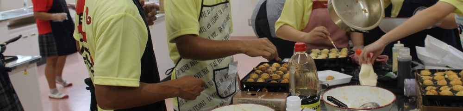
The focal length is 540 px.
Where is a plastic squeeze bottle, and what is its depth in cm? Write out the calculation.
Pixel: (403, 66)
Edge pixels: (401, 88), (406, 47)
Apparent size = √((406 - 401)² + (88 - 47)²) = 41 px
True size ≈ 18.6 cm
Depth = focal length × true size / apparent size = 540 × 18.6 / 41 = 245.0 cm
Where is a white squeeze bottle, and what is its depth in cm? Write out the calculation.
Pixel: (396, 55)
Edge pixels: (393, 71), (398, 41)
Apparent size = √((398 - 393)² + (71 - 41)²) = 30 px
True size ≈ 14.9 cm
Depth = focal length × true size / apparent size = 540 × 14.9 / 30 = 268.2 cm
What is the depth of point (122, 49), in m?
1.75
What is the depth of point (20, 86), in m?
3.50
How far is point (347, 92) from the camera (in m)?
2.16
